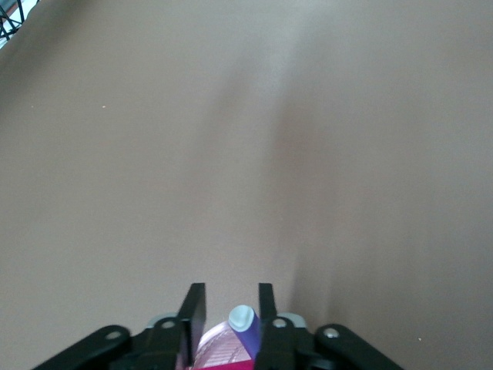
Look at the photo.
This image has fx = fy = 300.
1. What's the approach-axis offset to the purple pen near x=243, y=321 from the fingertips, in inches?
The purple pen near x=243, y=321 is 0.2in ahead.
